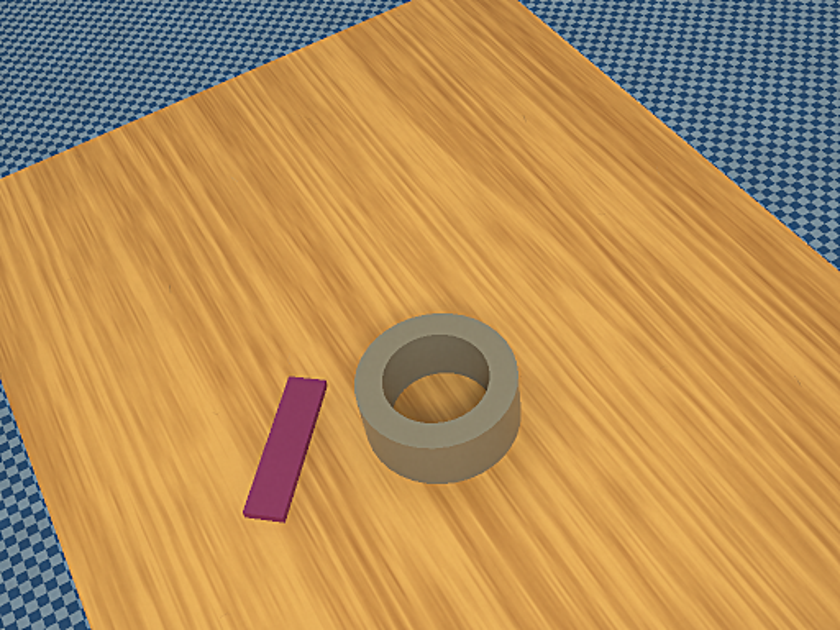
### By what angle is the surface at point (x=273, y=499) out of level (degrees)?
0

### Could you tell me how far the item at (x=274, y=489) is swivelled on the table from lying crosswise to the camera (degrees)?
78

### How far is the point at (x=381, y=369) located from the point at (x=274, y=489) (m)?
0.11

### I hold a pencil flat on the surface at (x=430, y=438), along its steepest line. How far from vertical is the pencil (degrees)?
89

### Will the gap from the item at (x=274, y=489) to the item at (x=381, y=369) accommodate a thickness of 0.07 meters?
Nope

